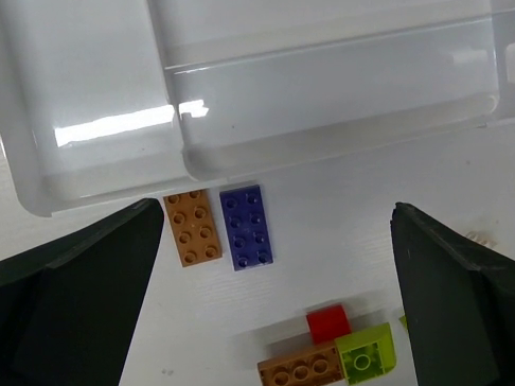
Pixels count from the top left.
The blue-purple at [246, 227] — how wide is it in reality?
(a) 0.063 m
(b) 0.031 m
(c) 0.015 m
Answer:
b
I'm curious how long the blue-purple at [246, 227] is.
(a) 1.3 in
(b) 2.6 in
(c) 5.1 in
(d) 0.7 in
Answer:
b
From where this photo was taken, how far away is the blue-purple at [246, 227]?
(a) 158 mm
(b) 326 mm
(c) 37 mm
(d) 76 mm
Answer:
b
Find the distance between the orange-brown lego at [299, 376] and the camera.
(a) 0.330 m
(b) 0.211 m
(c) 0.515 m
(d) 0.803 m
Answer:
a
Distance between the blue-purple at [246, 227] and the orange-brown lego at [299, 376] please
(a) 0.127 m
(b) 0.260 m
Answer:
a
